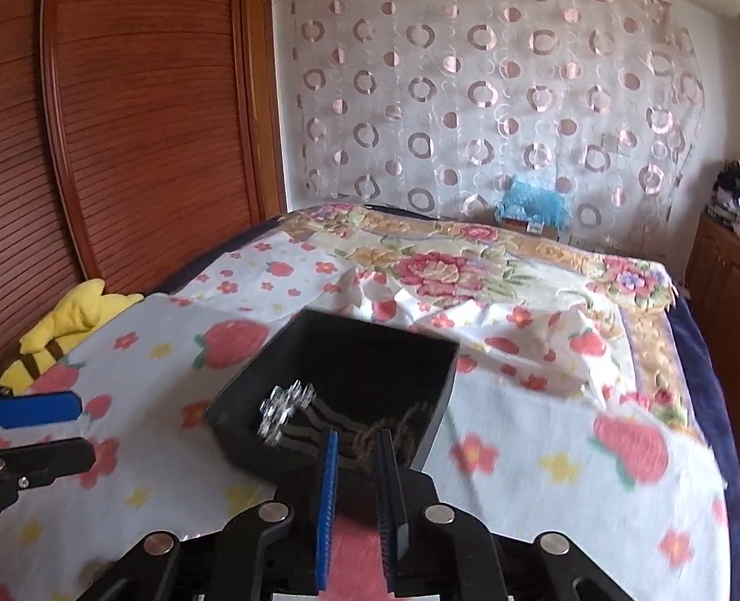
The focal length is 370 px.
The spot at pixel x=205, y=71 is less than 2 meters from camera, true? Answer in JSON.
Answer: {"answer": true}
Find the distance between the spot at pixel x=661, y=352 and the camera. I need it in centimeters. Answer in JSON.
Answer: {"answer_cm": 73.9}
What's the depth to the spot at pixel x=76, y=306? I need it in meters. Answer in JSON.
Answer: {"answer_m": 0.518}
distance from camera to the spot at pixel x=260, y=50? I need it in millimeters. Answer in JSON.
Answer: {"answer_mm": 1757}
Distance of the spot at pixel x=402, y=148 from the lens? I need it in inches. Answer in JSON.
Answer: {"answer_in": 77.5}
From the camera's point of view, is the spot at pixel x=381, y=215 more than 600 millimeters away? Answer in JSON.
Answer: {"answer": true}
